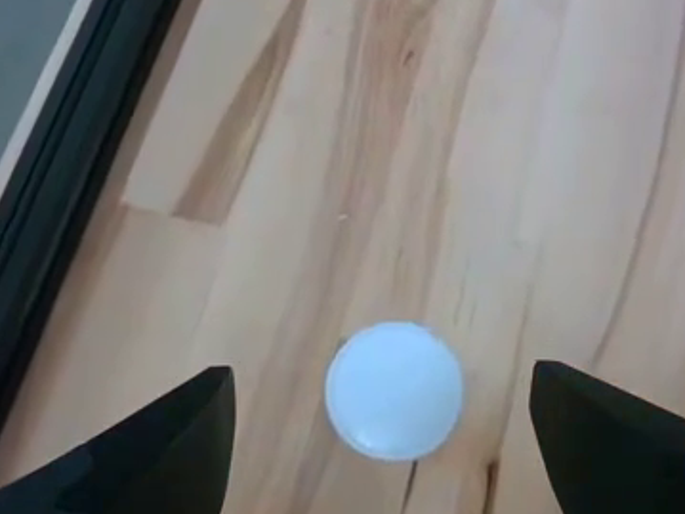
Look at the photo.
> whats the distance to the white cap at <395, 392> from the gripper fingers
0.5 cm
